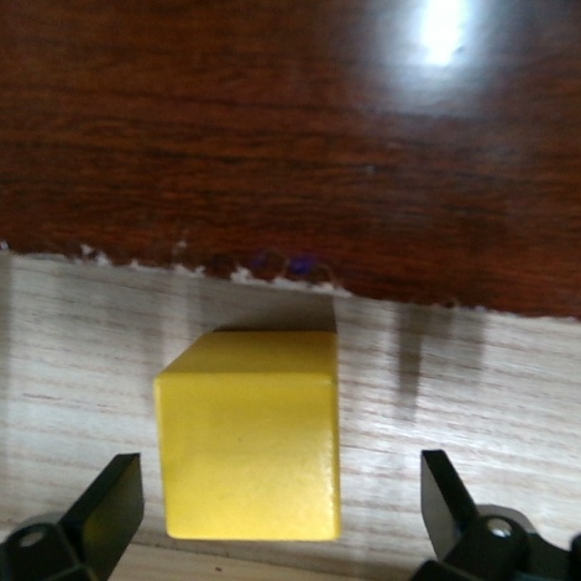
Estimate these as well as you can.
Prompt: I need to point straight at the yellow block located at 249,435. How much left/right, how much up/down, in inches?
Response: 0.3 inches to the left; 0.9 inches up

